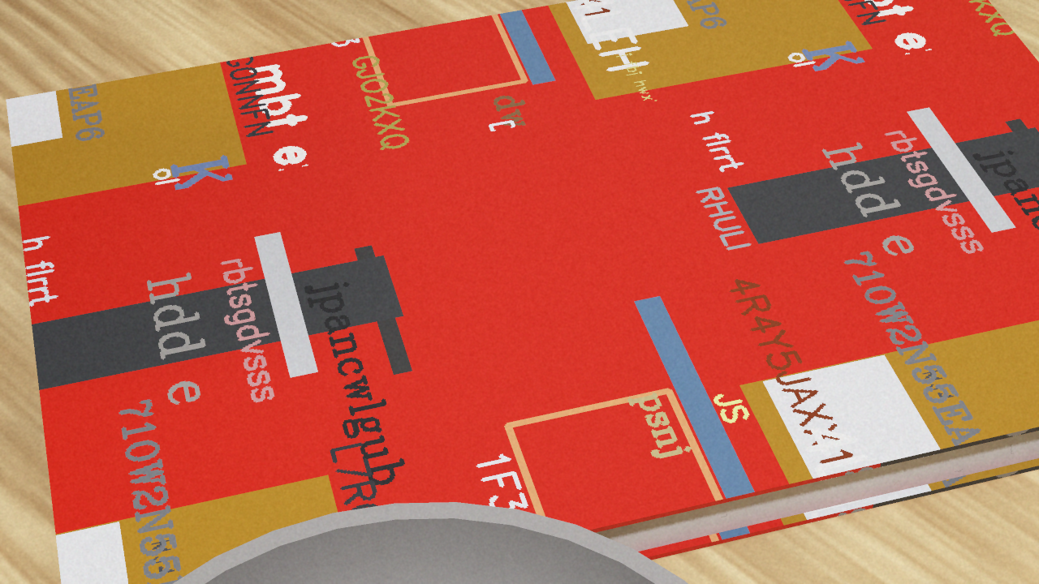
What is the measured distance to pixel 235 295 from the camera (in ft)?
1.056

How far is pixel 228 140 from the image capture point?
1.161 ft

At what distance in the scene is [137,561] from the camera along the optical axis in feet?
0.915

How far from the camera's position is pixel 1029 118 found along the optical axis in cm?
35.5

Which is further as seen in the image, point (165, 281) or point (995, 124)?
point (995, 124)

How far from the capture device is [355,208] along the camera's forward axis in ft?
1.110

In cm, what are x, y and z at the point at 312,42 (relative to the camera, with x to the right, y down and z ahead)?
(-4.5, -5.5, 39.6)

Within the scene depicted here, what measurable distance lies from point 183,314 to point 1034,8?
0.669ft

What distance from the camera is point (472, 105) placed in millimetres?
361

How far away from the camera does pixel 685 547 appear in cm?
29.2

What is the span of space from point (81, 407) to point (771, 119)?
14.4 centimetres

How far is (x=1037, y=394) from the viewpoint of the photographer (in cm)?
30.1

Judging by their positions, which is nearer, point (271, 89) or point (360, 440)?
point (360, 440)

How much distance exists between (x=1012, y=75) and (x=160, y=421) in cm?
18.4

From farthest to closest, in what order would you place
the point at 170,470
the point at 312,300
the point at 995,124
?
the point at 995,124, the point at 312,300, the point at 170,470

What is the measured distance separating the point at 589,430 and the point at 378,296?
0.161 feet

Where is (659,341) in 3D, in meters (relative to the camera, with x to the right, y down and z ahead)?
(0.024, 0.009, 0.312)

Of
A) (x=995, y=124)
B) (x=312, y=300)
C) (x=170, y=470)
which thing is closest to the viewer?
(x=170, y=470)

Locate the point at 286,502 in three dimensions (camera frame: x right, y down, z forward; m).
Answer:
(-0.037, 0.034, 0.287)

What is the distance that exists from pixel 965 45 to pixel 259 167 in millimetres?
147

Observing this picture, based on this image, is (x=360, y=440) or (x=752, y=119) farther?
(x=752, y=119)

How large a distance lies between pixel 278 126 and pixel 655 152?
0.075 meters

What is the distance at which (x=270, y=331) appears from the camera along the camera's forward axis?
12.40 inches
